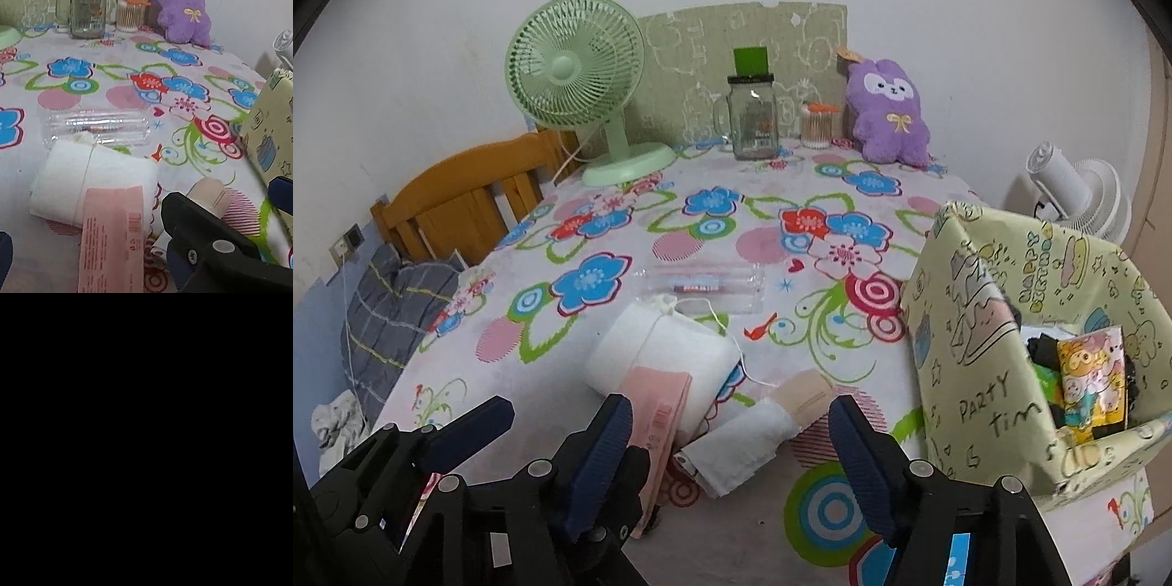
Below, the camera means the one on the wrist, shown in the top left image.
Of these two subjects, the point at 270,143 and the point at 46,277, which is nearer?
the point at 46,277

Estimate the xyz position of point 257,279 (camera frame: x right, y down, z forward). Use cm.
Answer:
(3.2, 3.4, 6.0)

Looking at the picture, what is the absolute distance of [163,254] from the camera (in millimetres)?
153

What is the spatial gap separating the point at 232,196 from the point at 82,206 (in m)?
0.14

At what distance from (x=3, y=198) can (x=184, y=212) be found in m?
0.15

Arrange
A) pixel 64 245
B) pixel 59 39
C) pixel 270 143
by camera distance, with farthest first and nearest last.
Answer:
pixel 59 39 > pixel 270 143 > pixel 64 245

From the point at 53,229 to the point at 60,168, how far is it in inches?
1.76

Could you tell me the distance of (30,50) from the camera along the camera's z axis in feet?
1.40

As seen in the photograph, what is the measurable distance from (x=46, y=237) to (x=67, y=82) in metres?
0.23

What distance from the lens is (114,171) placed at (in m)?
0.19

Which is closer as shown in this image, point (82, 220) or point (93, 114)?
point (82, 220)

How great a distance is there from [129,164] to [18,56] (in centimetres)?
33.5

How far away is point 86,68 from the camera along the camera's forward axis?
14.96 inches

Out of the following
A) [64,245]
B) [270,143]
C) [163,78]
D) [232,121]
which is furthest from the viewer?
[163,78]

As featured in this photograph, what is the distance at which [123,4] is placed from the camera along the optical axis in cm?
53.6

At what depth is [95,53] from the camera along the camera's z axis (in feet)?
1.44

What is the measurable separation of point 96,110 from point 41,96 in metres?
0.08

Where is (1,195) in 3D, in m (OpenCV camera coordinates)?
(-0.113, 0.038, 0.181)

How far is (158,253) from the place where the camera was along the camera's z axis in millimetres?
155

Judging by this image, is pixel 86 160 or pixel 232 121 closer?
pixel 86 160

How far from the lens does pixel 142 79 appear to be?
37.7cm

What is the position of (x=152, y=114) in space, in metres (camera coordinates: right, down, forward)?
(0.008, -0.037, 0.305)

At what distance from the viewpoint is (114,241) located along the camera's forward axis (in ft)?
0.49
